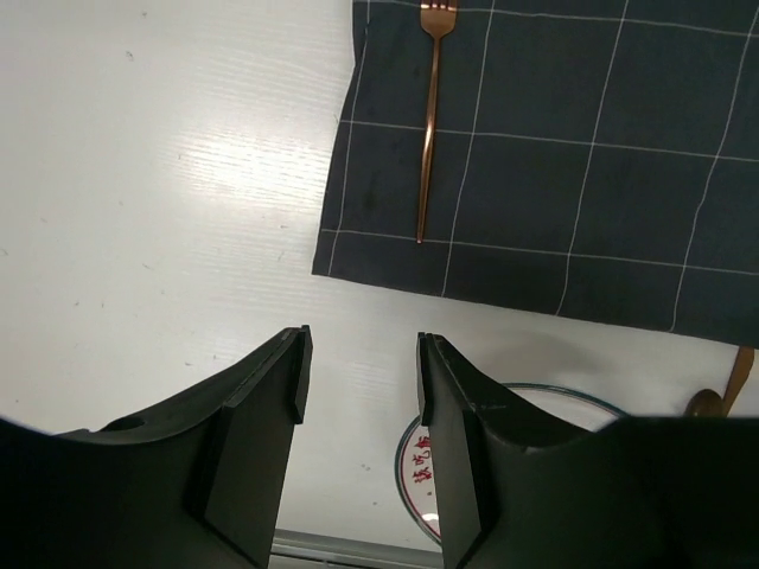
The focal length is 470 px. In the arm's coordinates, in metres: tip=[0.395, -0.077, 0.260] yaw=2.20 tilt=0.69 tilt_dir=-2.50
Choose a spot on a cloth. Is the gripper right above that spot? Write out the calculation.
Cloth: pixel (594, 189)
Going straight down, the gripper lands at: (375, 254)
Error right in the picture ≈ 0.174 m
Error up in the picture ≈ 0.056 m
Picture right, in the arm's axes = (cos(yaw), sin(yaw)) = (cos(2.20), sin(2.20)) = (-0.589, 0.808)
Picture up, in the arm's axes = (-sin(yaw), cos(yaw)) = (-0.808, -0.589)
Move = error right · picture right + error up · picture up = 0.174 · (-0.589, 0.808) + 0.056 · (-0.808, -0.589) = (-0.148, 0.108) m
Goal = tip + move = (0.395, -0.077) + (-0.148, 0.108) = (0.247, 0.031) m
Length of the move = √((-0.148)² + 0.108²) = 0.183 m
Lined up (within 0.02 m)? 0.183 ≥ 0.02, so no
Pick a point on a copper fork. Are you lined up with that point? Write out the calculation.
Copper fork: pixel (444, 23)
Going straight down, the gripper lands at: (375, 254)
Error right in the picture ≈ 0.050 m
Error up in the picture ≈ 0.175 m
Picture right, in the arm's axes = (cos(yaw), sin(yaw)) = (cos(2.20), sin(2.20)) = (-0.589, 0.808)
Picture up, in the arm's axes = (-sin(yaw), cos(yaw)) = (-0.808, -0.589)
Move = error right · picture right + error up · picture up = 0.050 · (-0.589, 0.808) + 0.175 · (-0.808, -0.589) = (-0.171, -0.063) m
Goal = tip + move = (0.395, -0.077) + (-0.171, -0.063) = (0.224, -0.140) m
Length of the move = √((-0.171)² + (-0.063)²) = 0.182 m
Lined up (within 0.02 m)? 0.182 ≥ 0.02, so no
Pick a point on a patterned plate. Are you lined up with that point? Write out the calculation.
Patterned plate: pixel (578, 408)
Going straight down, the gripper lands at: (375, 254)
Error right in the picture ≈ 0.183 m
Error up in the picture ≈ -0.137 m
Picture right, in the arm's axes = (cos(yaw), sin(yaw)) = (cos(2.20), sin(2.20)) = (-0.589, 0.808)
Picture up, in the arm's axes = (-sin(yaw), cos(yaw)) = (-0.808, -0.589)
Move = error right · picture right + error up · picture up = 0.183 · (-0.589, 0.808) + (-0.137) · (-0.808, -0.589) = (0.003, 0.229) m
Goal = tip + move = (0.395, -0.077) + (0.003, 0.229) = (0.398, 0.152) m
Length of the move = √(0.003² + 0.229²) = 0.229 m
Lined up (within 0.02 m)? 0.229 ≥ 0.02, so no
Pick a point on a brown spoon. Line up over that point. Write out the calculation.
Brown spoon: pixel (707, 403)
Going straight down, the gripper lands at: (375, 254)
Error right in the picture ≈ 0.293 m
Error up in the picture ≈ -0.128 m
Picture right, in the arm's axes = (cos(yaw), sin(yaw)) = (cos(2.20), sin(2.20)) = (-0.589, 0.808)
Picture up, in the arm's axes = (-sin(yaw), cos(yaw)) = (-0.808, -0.589)
Move = error right · picture right + error up · picture up = 0.293 · (-0.589, 0.808) + (-0.128) · (-0.808, -0.589) = (-0.069, 0.312) m
Goal = tip + move = (0.395, -0.077) + (-0.069, 0.312) = (0.326, 0.235) m
Length of the move = √((-0.069)² + 0.312²) = 0.320 m
Lined up to begin with (within 0.02 m)? 0.320 ≥ 0.02, so no
